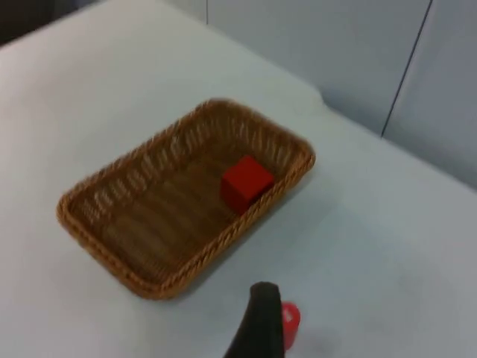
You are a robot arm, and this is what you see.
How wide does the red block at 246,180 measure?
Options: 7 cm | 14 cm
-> 7 cm
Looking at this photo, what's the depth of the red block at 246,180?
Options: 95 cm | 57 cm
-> 57 cm
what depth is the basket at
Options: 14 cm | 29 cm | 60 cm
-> 60 cm
